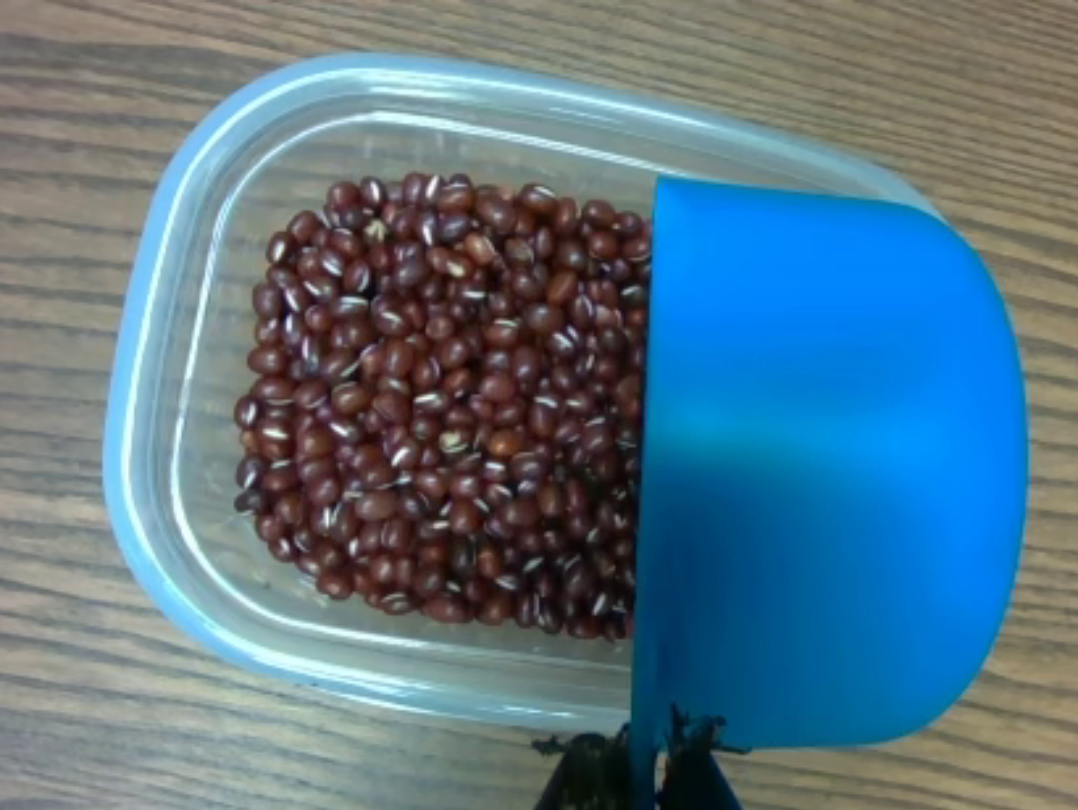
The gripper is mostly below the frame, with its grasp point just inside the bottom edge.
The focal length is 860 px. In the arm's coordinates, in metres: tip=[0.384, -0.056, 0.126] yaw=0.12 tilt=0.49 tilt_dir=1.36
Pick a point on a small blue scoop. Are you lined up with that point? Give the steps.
Small blue scoop: pixel (834, 398)
Going straight down, the gripper lands at: (597, 661)
Offset right in the picture ≈ 0.018 m
Offset up in the picture ≈ 0.042 m
Picture right, in the arm's axes = (cos(yaw), sin(yaw)) = (cos(0.12), sin(0.12)) = (0.993, 0.120)
Picture up, in the arm's axes = (-sin(yaw), cos(yaw)) = (-0.120, 0.993)
Move = offset right × picture right + offset up × picture up = 0.018 × (0.993, 0.120) + 0.042 × (-0.120, 0.993) = (0.013, 0.044) m
Goal = tip + move = (0.384, -0.056) + (0.013, 0.044) = (0.397, -0.012) m
Length of the move = √(0.013² + 0.044²) = 0.046 m
Lined up (within 0.02 m)? 0.046 ≥ 0.02, so no
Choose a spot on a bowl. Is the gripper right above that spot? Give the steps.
Bowl: pixel (348, 117)
Going straight down, the gripper lands at: (597, 661)
Offset right in the picture ≈ -0.048 m
Offset up in the picture ≈ 0.101 m
Picture right, in the arm's axes = (cos(yaw), sin(yaw)) = (cos(0.12), sin(0.12)) = (0.993, 0.120)
Picture up, in the arm's axes = (-sin(yaw), cos(yaw)) = (-0.120, 0.993)
Move = offset right × picture right + offset up × picture up = -0.048 × (0.993, 0.120) + 0.101 × (-0.120, 0.993) = (-0.060, 0.095) m
Goal = tip + move = (0.384, -0.056) + (-0.060, 0.095) = (0.324, 0.039) m
Length of the move = √((-0.060)² + 0.095²) = 0.112 m
Lined up (within 0.02 m)? 0.112 ≥ 0.02, so no
